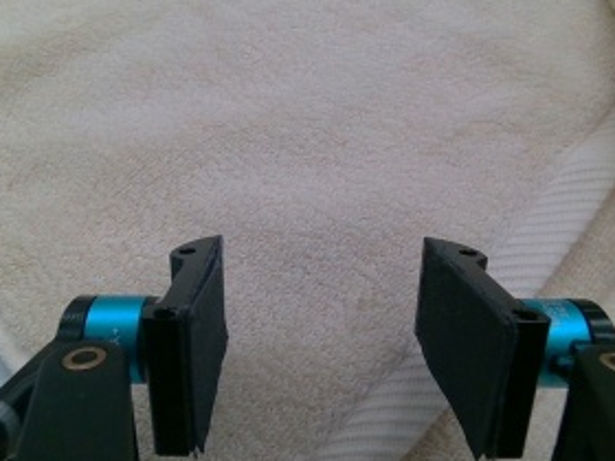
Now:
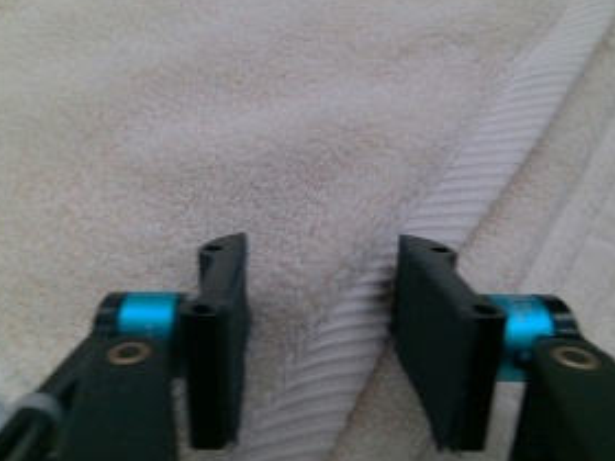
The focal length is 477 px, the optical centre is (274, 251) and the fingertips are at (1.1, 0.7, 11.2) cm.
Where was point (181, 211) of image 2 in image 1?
[235, 265]
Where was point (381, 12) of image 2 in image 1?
[439, 93]
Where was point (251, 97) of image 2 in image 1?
[311, 162]
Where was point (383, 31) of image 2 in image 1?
[440, 112]
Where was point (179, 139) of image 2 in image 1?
[241, 197]
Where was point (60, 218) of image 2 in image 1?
[120, 254]
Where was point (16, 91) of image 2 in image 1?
[92, 128]
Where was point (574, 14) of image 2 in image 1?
out of view
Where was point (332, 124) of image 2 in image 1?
[385, 205]
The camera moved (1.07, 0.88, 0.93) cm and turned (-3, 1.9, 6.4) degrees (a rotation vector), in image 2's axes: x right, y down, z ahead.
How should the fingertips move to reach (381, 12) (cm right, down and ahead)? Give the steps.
Same point in image 1: (439, 93)
Lens distortion: small
Without the rotation = (439, 93) rotated by (3, -1.9, -6.4) degrees = (404, 50)
Disparity in y = 50 - 12 = 38 px
Pixels from centre = 50 - 251 = -201 px
Depth = (focal length * move down - pixels from centre * move ahead) / disparity = (477 * 0.88 - (-201) * 0.93) / 38 = (419.76 - (-186.93)) / 38 = 606.69 / 38 = 16.0 cm
Right of the camera = (x - centre x) * depth / focal length = (381 - 274) * 16.0 / 477 = 3.6 cm
Down from the camera = (y - centre y) * depth / focal length = (12 - 251) * 16.0 / 477 = -8.0 cm
From the fingertips = (right, down, depth) - fingertips = (3.6, -8.0, 16.0) - (1.1, 0.7, 11.2) = (2.5, -8.7, 4.8) cm
Would the fingertips close on that exact spot? no
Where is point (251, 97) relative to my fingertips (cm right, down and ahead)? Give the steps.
Same point in image 1: (311, 162)
Lens distortion: small
Without the rotation = (311, 162) rotated by (3, -1.9, -6.4) degrees = (284, 133)
Disparity in y = 133 - 97 = 36 px
Pixels from centre = 133 - 251 = -118 px
Depth = (focal length * move down - pixels from centre * move ahead) / disparity = (477 * 0.88 - (-118) * 0.93) / 36 = (419.76 - (-109.74)) / 36 = 529.5 / 36 = 14.7 cm
Right of the camera = (x - centre x) * depth / focal length = (251 - 274) * 14.7 / 477 = -0.7 cm
Down from the camera = (y - centre y) * depth / focal length = (97 - 251) * 14.7 / 477 = -4.7 cm
From the fingertips = (right, down, depth) - fingertips = (-0.7, -4.7, 14.7) - (1.1, 0.7, 11.2) = (-1.8, -5.4, 3.5) cm
Would the fingertips close on that exact spot? no
